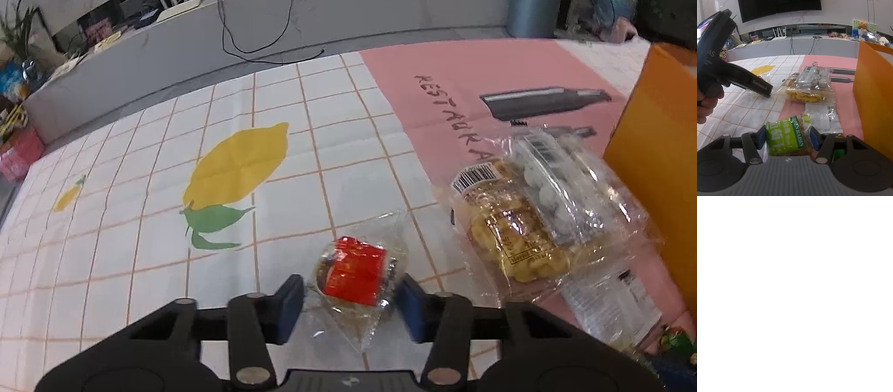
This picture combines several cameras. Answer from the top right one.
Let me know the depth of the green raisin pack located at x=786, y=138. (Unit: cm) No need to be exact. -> about 11 cm
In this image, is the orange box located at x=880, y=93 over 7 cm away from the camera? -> yes
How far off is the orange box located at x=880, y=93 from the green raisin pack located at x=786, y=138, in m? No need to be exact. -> about 0.12 m
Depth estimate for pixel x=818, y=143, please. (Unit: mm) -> about 90 mm
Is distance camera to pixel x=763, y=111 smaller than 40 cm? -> yes
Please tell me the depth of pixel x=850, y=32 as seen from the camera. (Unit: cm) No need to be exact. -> about 125 cm
